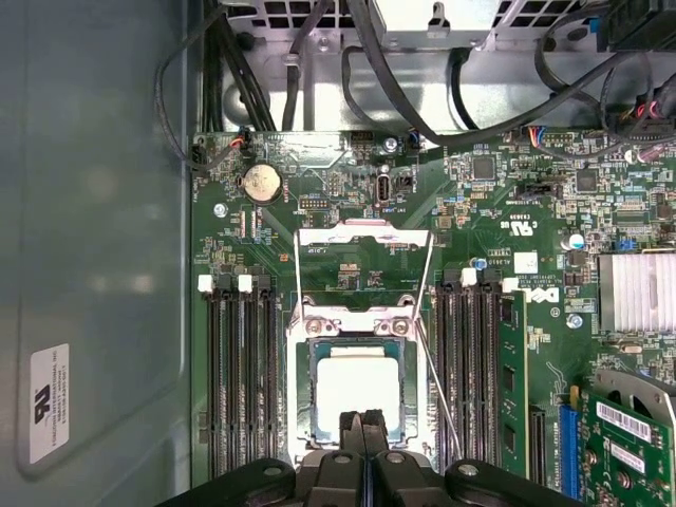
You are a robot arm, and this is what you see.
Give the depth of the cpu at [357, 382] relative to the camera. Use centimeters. approximately 22.2cm
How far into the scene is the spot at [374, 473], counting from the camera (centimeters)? approximately 10.6cm
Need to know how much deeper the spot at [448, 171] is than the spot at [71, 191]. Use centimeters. approximately 10.2cm
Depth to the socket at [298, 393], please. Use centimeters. approximately 22.9cm
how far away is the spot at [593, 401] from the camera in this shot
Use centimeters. approximately 20.6cm
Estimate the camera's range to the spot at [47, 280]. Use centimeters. approximately 12.2cm
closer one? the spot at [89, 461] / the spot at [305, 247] the spot at [89, 461]
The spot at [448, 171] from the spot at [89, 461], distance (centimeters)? approximately 21.1cm
